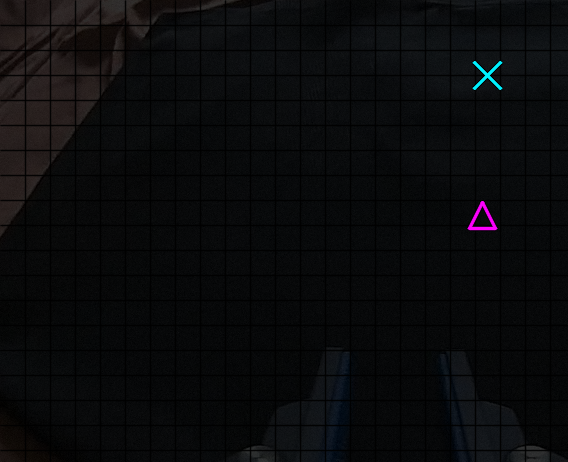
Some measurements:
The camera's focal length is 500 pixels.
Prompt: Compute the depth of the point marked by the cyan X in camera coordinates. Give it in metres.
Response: 0.21 m.

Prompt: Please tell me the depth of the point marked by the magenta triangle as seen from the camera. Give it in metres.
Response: 0.18 m.

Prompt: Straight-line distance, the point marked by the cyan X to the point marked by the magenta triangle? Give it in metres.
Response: 0.07 m.

